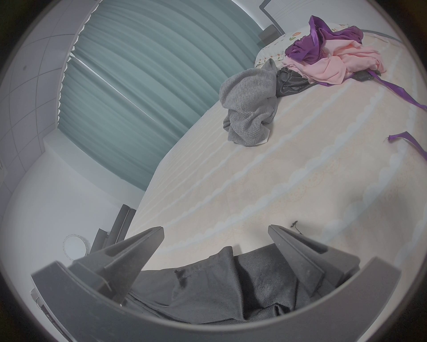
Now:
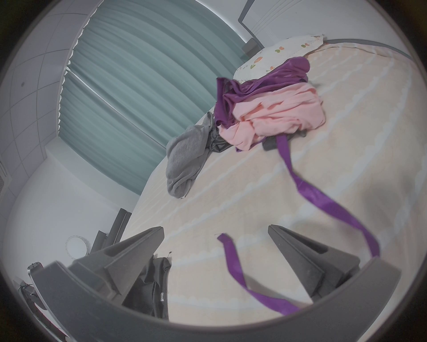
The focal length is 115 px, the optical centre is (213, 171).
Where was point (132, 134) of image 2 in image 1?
[138, 120]
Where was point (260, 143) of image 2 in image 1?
[350, 78]
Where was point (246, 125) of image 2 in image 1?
[338, 59]
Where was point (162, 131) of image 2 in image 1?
[173, 116]
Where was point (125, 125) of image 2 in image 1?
[131, 111]
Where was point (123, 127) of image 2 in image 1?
[129, 112]
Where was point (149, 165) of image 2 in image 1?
[155, 156]
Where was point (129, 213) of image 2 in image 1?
[133, 209]
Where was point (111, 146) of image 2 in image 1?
[114, 135]
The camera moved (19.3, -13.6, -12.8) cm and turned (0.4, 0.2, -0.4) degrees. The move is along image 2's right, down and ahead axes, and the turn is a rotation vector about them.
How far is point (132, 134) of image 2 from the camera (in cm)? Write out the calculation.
Match in image 1: (138, 120)
Lens distortion: too large to triangulate
Depth ~ 147.2 cm
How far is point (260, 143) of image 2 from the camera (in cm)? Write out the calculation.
Match in image 1: (350, 78)
Lens distortion: too large to triangulate
Depth ~ 23.0 cm
